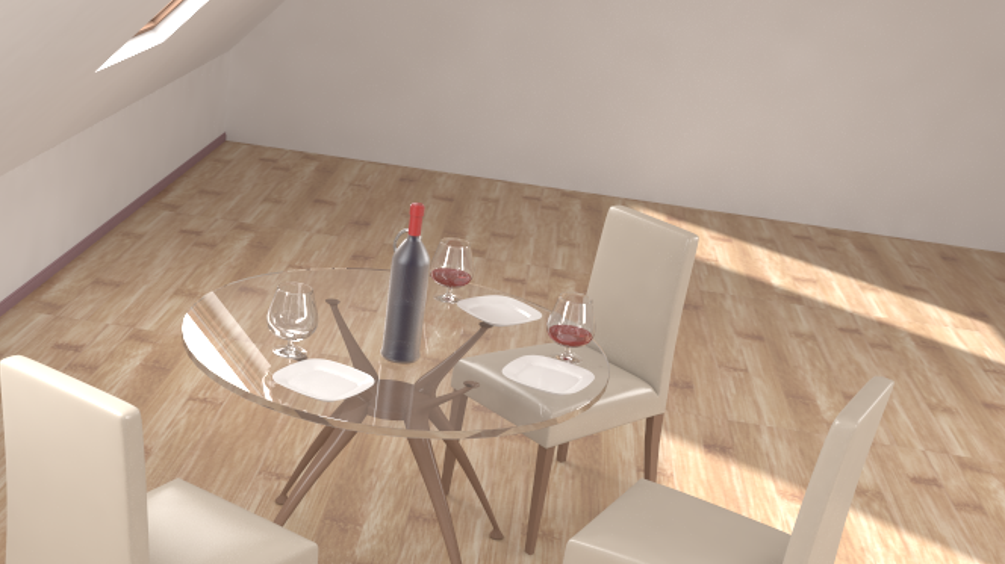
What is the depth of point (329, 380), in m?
3.392
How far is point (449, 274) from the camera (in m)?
4.051
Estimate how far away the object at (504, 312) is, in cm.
405.2
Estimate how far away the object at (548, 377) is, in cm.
361.3
